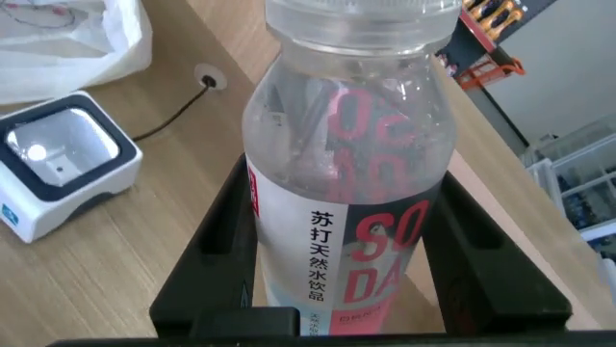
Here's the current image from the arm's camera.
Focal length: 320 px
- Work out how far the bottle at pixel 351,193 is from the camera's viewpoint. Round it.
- 8 centimeters.
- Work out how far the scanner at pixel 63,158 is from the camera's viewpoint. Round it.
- 28 centimeters.
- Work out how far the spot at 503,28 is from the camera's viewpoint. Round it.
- 144 centimeters.
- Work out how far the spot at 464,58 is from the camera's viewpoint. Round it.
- 191 centimeters.
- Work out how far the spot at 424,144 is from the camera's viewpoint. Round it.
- 8 centimeters.
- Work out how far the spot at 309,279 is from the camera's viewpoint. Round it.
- 10 centimeters.
